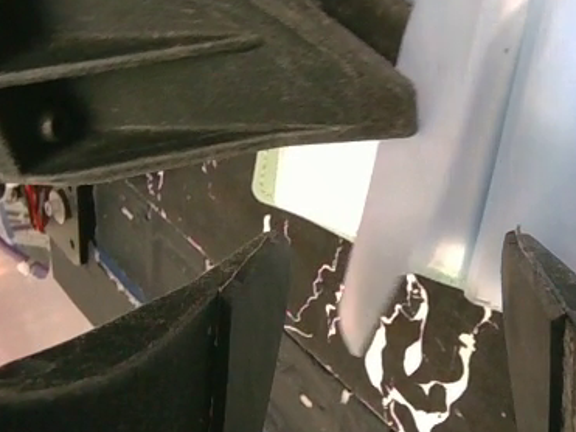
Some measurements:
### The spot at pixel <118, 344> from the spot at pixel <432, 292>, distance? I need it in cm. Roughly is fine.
13 centimeters

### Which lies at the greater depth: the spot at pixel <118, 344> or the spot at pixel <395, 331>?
The spot at pixel <395, 331>

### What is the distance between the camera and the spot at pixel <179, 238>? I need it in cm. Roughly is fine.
34 centimeters

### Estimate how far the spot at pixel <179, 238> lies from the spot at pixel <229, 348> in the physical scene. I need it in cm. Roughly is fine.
24 centimeters

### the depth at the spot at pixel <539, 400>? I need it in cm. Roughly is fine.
10 centimeters

